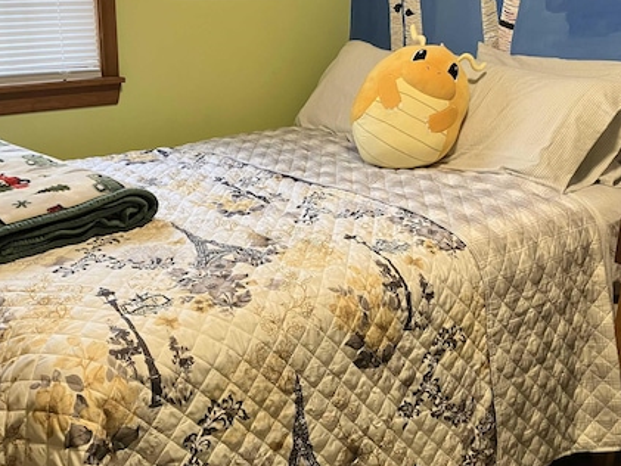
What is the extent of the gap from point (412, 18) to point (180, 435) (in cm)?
209

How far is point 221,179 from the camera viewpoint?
7.06 ft

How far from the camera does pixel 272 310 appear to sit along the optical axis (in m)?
1.40

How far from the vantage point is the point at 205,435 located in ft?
4.22

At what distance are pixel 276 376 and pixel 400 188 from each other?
2.83 feet

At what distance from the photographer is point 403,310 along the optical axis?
1.57 m

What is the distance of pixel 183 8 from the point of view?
2695 mm

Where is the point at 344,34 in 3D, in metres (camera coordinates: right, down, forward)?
(0.14, -0.82, 3.18)

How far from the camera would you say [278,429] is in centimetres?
139

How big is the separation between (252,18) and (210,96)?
34 centimetres

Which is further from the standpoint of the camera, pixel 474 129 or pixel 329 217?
pixel 474 129

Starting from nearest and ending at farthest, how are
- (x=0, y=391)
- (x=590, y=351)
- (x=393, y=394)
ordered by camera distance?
(x=0, y=391) → (x=393, y=394) → (x=590, y=351)

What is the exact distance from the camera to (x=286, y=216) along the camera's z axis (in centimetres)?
184

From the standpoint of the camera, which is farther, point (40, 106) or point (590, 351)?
point (40, 106)

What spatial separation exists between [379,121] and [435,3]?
31.1 inches

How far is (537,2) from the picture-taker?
2.48 meters

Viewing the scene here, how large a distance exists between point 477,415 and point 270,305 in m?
0.61

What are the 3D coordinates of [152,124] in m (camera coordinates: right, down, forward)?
(-0.57, -0.39, 2.74)

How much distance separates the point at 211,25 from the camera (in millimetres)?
2778

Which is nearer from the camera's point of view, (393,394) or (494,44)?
(393,394)

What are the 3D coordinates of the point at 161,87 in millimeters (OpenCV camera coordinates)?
(-538, -525, 2719)

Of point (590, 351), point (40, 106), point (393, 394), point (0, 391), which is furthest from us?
point (40, 106)

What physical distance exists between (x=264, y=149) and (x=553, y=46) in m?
0.97
